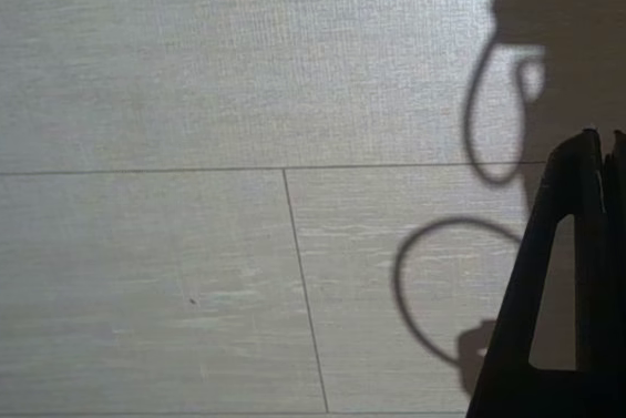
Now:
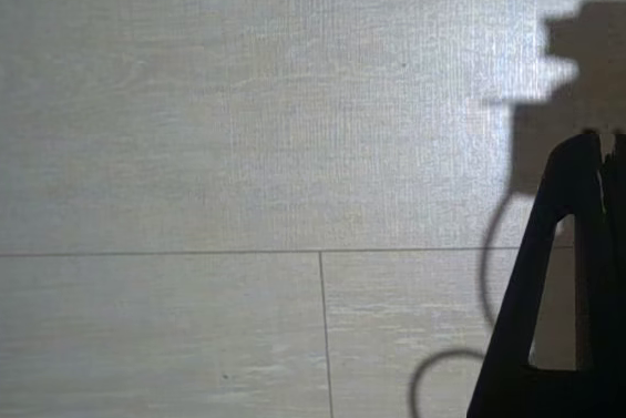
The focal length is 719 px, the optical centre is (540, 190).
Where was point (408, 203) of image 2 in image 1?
[381, 113]
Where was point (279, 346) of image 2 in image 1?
[248, 271]
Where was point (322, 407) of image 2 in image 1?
[303, 332]
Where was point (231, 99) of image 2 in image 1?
out of view
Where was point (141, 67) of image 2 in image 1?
out of view
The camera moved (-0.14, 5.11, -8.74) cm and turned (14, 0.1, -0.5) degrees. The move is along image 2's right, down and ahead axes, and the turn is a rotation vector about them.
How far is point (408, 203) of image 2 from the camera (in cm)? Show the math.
Match in image 1: (381, 113)
Lens distortion: small
Corrected for the turn = (381, 113) rotated by (-14, -0.1, 0.5) degrees = (379, 288)
Parallax in y = 288 − 203 = 85 px
Pixels from centre = 288 − 190 = 98 px
Depth = (focal length × move down − pixels from centre × move ahead) ÷ parallax = (719 × 5.11 − 98 × (-8.74)) ÷ 85 = (3674.09 − (-856.52)) ÷ 85 = 4530.61 ÷ 85 = 53.3 cm
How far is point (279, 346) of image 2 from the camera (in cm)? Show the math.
Match in image 1: (248, 271)
Lens distortion: small
Corrected for the turn = (248, 271) rotated by (-14, -0.1, 0.5) degrees = (227, 455)
Parallax in y = 455 − 346 = 109 px
Pixels from centre = 455 − 190 = 265 px
Depth = (focal length × move down − pixels from centre × move ahead) ÷ parallax = (719 × 5.11 − 265 × (-8.74)) ÷ 109 = (3674.09 − (-2316.1)) ÷ 109 = 5990.19 ÷ 109 = 55.0 cm
